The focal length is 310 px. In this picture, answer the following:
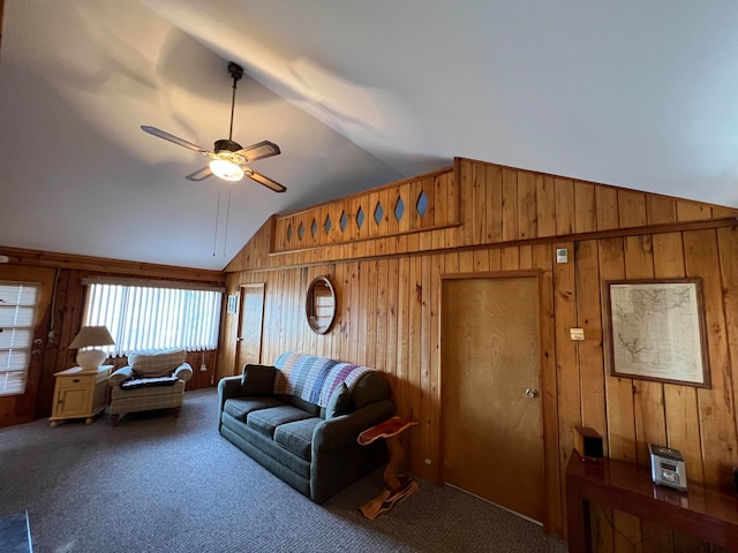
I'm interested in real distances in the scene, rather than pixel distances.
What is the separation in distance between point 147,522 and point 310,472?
119 cm

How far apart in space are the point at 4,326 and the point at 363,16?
228 inches

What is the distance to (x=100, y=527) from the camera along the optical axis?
218 cm

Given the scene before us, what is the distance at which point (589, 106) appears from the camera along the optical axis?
127cm

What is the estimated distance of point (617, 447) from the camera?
2.11m

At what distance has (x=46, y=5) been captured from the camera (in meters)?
2.10

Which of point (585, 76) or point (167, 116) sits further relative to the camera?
point (167, 116)

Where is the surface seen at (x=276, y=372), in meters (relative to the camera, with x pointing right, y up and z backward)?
(-1.22, -1.27, -4.04)

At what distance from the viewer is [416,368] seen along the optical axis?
10.3ft

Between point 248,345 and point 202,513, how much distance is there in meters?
3.26

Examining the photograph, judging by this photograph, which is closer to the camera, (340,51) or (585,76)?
(585,76)

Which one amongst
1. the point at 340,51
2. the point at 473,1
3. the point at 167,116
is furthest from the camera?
the point at 167,116

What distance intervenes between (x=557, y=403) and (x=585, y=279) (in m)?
0.97

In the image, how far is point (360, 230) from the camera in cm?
372

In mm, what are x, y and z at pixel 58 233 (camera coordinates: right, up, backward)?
(-4160, 579, -4102)

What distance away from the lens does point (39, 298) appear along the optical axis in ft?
14.2

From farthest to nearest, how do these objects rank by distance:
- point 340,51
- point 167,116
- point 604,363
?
1. point 167,116
2. point 604,363
3. point 340,51

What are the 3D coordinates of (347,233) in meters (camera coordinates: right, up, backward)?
(-0.27, 0.55, -3.88)

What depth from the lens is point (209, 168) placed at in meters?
2.63

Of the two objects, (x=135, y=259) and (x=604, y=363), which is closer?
(x=604, y=363)

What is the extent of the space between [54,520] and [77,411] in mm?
2315

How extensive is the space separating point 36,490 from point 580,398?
14.6ft

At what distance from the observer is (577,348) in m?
2.30
